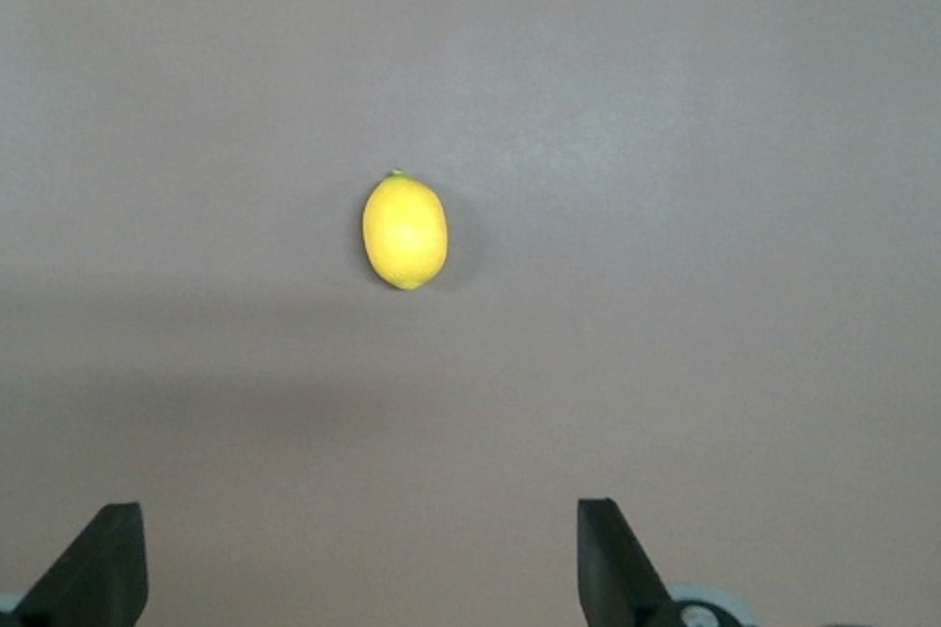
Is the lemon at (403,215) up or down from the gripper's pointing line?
You'd move up.

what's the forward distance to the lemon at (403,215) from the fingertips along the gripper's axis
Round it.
Still 38 cm.

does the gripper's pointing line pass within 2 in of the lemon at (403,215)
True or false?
True

